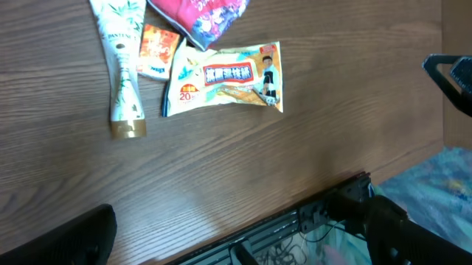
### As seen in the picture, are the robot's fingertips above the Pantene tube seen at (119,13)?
no

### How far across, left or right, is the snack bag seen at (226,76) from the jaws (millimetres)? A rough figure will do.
17 left

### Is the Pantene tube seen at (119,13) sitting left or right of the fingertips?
left

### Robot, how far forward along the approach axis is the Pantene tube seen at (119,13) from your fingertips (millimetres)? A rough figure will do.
309

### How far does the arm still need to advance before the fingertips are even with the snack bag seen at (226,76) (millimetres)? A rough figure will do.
334

